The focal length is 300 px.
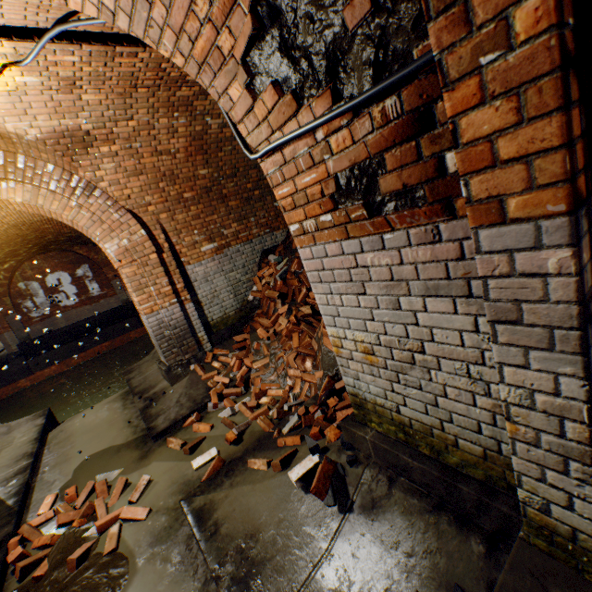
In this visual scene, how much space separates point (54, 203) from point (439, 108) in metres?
5.84

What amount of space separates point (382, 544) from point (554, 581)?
991 mm

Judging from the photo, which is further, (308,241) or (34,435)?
(34,435)

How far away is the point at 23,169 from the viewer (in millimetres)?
4473

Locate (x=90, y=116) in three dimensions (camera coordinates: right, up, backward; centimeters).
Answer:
(-285, 249, -410)

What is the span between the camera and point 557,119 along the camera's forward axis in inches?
30.0

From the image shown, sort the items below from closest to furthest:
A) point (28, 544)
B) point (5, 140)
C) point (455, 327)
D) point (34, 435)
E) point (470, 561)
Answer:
point (455, 327) < point (470, 561) < point (28, 544) < point (5, 140) < point (34, 435)

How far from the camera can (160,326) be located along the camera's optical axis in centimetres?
579

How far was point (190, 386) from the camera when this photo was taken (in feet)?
18.2

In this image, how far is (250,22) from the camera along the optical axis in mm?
1404

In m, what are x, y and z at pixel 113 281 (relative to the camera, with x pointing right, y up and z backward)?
(-11.04, 0.87, -17.89)

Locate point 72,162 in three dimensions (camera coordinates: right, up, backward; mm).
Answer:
(-3352, 2006, -4441)

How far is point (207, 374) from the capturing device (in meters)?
5.69

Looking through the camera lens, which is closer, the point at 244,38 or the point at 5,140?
the point at 244,38

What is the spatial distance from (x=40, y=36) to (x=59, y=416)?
1767 cm

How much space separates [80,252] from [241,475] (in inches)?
702

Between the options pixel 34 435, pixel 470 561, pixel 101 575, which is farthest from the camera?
pixel 34 435

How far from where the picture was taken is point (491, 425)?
1566 mm

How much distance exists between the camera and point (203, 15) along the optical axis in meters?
1.59

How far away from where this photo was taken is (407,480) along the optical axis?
2168 millimetres

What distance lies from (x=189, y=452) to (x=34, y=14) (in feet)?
15.8

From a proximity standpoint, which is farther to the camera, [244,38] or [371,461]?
[371,461]

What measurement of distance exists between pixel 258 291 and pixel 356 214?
481 cm
